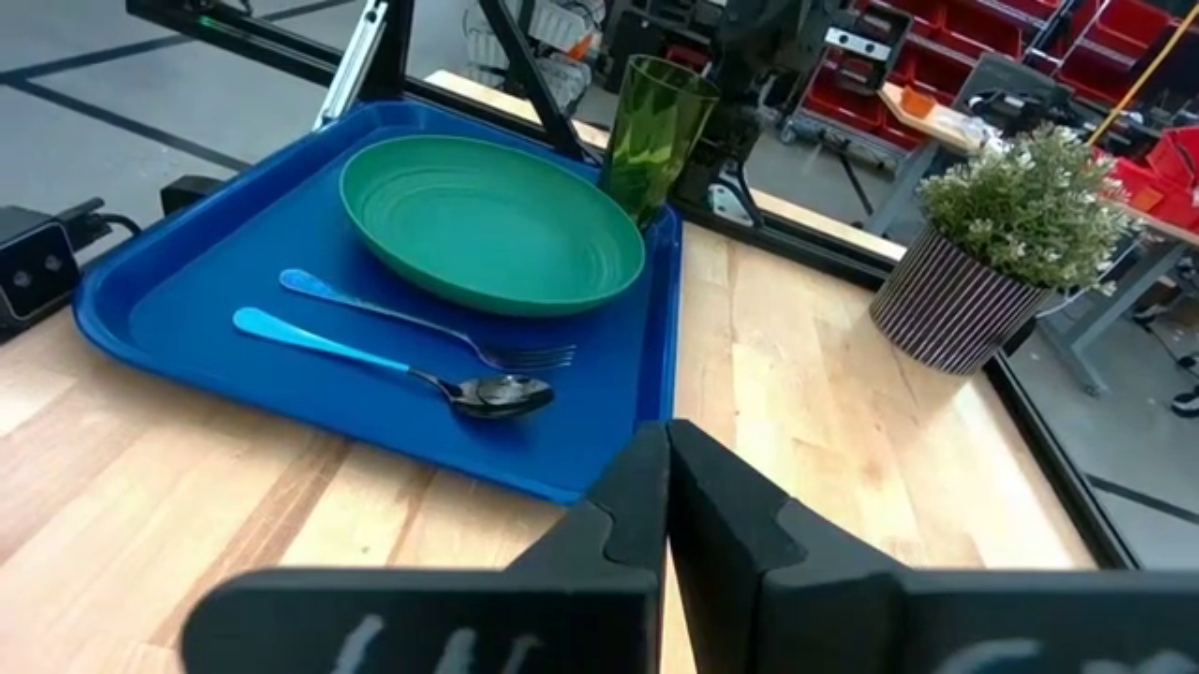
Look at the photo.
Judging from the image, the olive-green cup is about 13.2cm long.
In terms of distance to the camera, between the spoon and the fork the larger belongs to the fork.
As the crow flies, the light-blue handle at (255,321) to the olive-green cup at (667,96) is 35.9cm.
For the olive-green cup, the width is 6.9cm.
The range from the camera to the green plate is 52.7cm.
